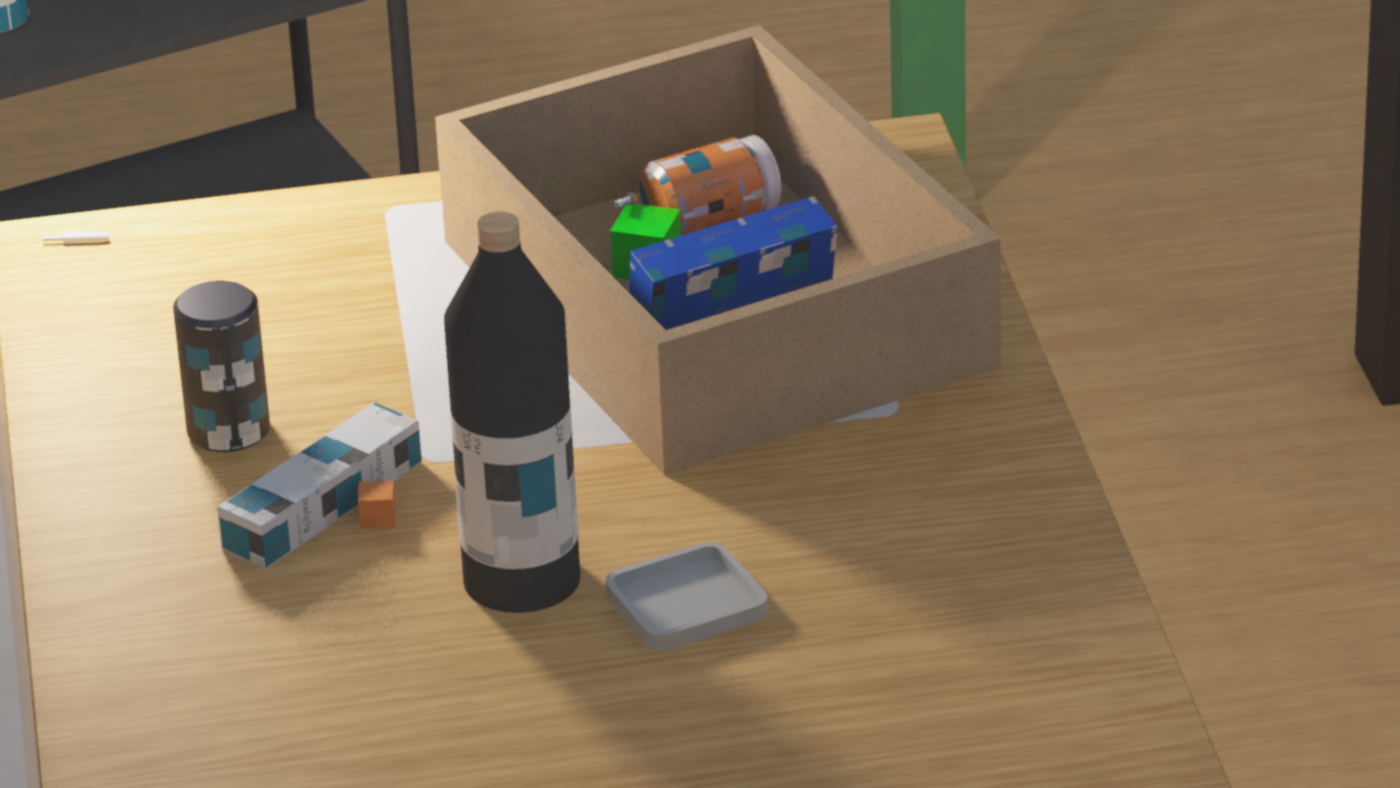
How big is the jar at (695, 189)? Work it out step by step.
Physical span ≈ 11.3 cm
Edges: (645, 204), (777, 166)
Span in the image = √((777 − 645)² + (204 − 166)²) = 137 px
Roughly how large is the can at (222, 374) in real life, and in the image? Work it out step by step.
Physical span ≈ 13.5 cm
Edges: (213, 280), (230, 451)
Span in the image = √((230 − 213)² + (451 − 280)²) = 172 px
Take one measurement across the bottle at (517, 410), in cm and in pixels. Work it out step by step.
Physical span ≈ 8.8 cm
Edges: (450, 416), (570, 407)
Span in the image = √((570 − 450)² + (416 − 407)²) = 120 px
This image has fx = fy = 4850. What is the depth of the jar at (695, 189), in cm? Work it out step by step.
Distance from the camera = focal length × physical span ÷ span in the image = 4850 × 11.3 ÷ 137 = 400.0 cm
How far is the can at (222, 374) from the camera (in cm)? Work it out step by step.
Distance from the camera = focal length × physical span ÷ span in the image = 4850 × 13.5 ÷ 172 = 380.7 cm
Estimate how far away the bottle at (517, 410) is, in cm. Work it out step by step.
Distance from the camera = focal length × physical span ÷ span in the image = 4850 × 8.8 ÷ 120 = 355.7 cm
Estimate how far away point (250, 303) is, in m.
3.73
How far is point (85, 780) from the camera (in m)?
3.44
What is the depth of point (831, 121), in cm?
396.9
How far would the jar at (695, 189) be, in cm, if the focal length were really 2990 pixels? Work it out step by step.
Distance from the camera = focal length × physical span ÷ span in the image = 2990 × 11.3 ÷ 137 = 246.6 cm
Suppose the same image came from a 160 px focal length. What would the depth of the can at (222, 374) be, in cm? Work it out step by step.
Distance from the camera = focal length × physical span ÷ span in the image = 160 × 13.5 ÷ 172 = 12.6 cm
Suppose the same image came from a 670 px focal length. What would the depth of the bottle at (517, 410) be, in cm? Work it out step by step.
Distance from the camera = focal length × physical span ÷ span in the image = 670 × 8.8 ÷ 120 = 49.1 cm
